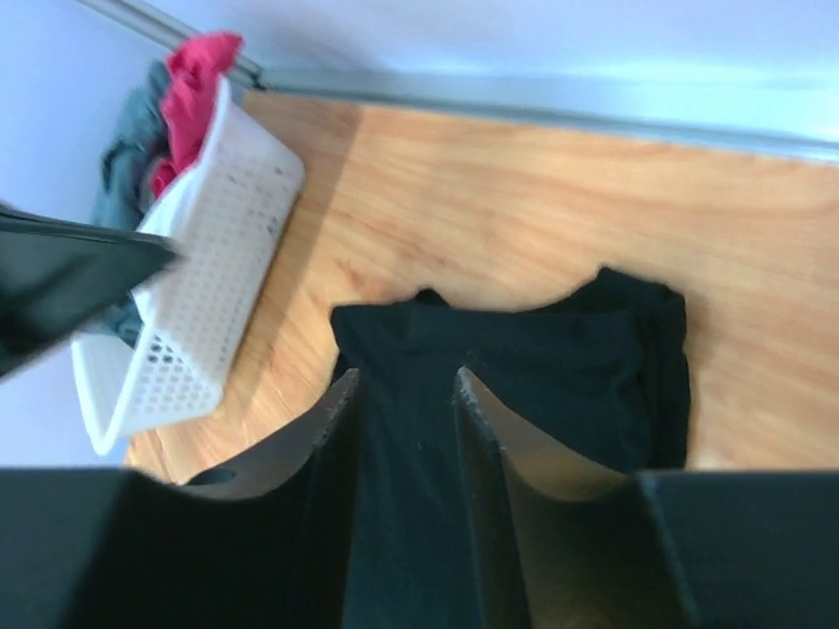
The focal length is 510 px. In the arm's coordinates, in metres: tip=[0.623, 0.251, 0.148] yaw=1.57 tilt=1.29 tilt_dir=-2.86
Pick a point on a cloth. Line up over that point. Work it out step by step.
Cloth: pixel (197, 66)
Where the gripper would land: (592, 413)
Offset right in the picture ≈ -0.257 m
Offset up in the picture ≈ 0.293 m
Picture right, in the arm's axes = (cos(yaw), sin(yaw)) = (cos(1.57), sin(1.57)) = (0.001, 1.000)
Picture up, in the arm's axes = (-sin(yaw), cos(yaw)) = (-1.000, 0.001)
Move = offset right * picture right + offset up * picture up = -0.257 * (0.001, 1.000) + 0.293 * (-1.000, 0.001) = (-0.293, -0.257) m
Target = tip + move = (0.623, 0.251) + (-0.293, -0.257) = (0.330, -0.006) m
Distance to move = sqrt((-0.293)^2 + (-0.257)^2) = 0.390 m
Already lined up (within 0.02 m)? 0.390 >= 0.02, so no
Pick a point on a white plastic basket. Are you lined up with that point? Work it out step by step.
White plastic basket: pixel (226, 209)
Where the gripper would land: (592, 413)
Offset right in the picture ≈ -0.274 m
Offset up in the picture ≈ 0.185 m
Picture right, in the arm's axes = (cos(yaw), sin(yaw)) = (cos(1.57), sin(1.57)) = (0.001, 1.000)
Picture up, in the arm's axes = (-sin(yaw), cos(yaw)) = (-1.000, 0.001)
Move = offset right * picture right + offset up * picture up = -0.274 * (0.001, 1.000) + 0.185 * (-1.000, 0.001) = (-0.185, -0.274) m
Target = tip + move = (0.623, 0.251) + (-0.185, -0.274) = (0.438, -0.023) m
Distance to move = sqrt((-0.185)^2 + (-0.274)^2) = 0.331 m
Lined up (within 0.02 m)? 0.331 >= 0.02, so no
